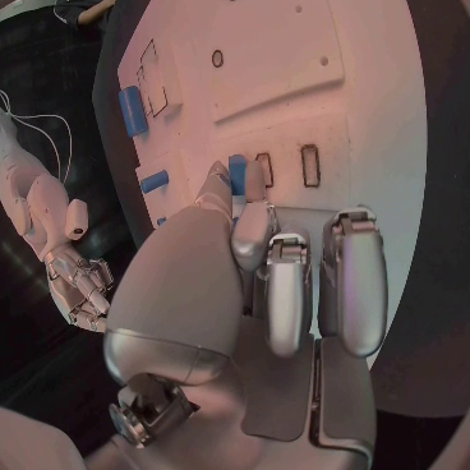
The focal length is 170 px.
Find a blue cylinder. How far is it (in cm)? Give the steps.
Location: (133, 111)
Opposite edges: (127, 87), (138, 132)
Apparent size = sqrt((138 - 127)^2 + (132 - 87)^2) = 46 px
Actual size: about 6.0 cm
Depth = focal length * actual size / apparent size = 170 * 6.0 / 46 = 22.2 cm
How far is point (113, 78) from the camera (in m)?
0.289
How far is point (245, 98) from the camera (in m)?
0.121
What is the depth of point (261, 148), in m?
0.129
